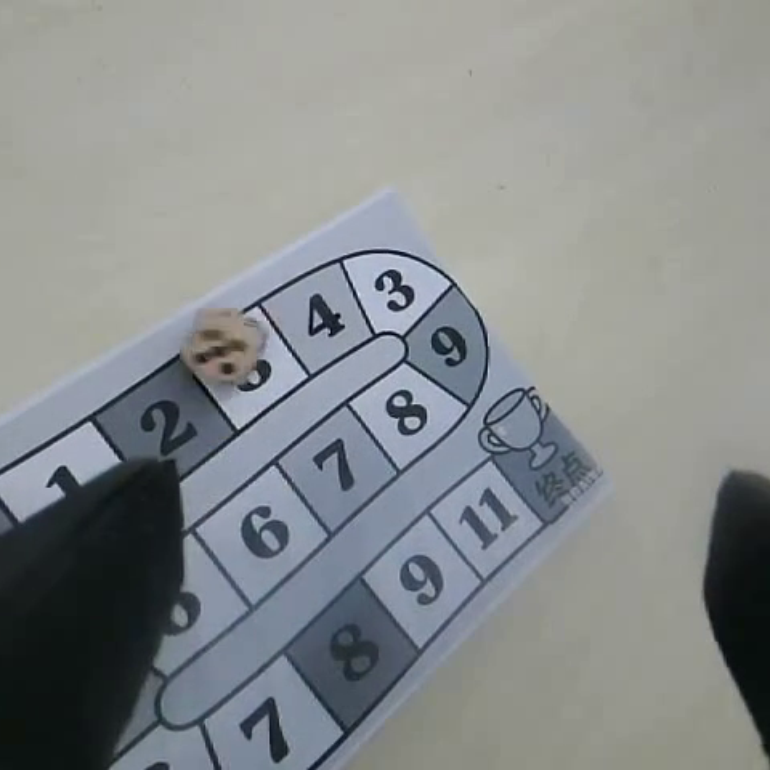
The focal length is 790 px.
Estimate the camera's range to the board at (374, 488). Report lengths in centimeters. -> 38.9 cm
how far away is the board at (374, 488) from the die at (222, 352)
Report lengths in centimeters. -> 9.9 cm
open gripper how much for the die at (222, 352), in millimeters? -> 33 mm
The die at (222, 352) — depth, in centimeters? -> 37.5 cm
